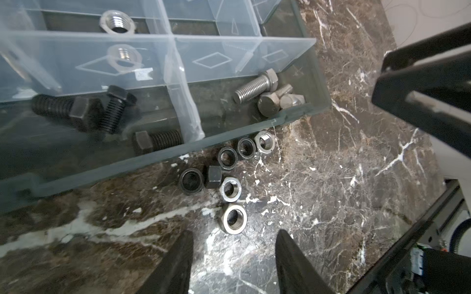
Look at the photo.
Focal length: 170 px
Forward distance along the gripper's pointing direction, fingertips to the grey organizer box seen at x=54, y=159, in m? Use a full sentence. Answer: For the fingertips to be even with the grey organizer box seen at x=54, y=159, the arm must advance 0.037 meters.
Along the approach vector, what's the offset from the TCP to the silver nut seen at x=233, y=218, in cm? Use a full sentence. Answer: The silver nut seen at x=233, y=218 lies ahead of the gripper tips, along the gripper axis, by 5.0 centimeters.
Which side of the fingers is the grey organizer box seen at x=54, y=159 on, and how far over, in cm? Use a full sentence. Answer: Lining my fingers up with the grey organizer box seen at x=54, y=159 takes a sideways move of 12.1 centimeters to the left.
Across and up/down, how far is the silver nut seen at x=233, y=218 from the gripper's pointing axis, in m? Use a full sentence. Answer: To line the gripper up with the silver nut seen at x=233, y=218 in its own frame, it should move 0.001 meters to the right and 0.040 meters down.
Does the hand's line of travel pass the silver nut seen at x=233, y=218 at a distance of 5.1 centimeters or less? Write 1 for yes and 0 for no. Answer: 1
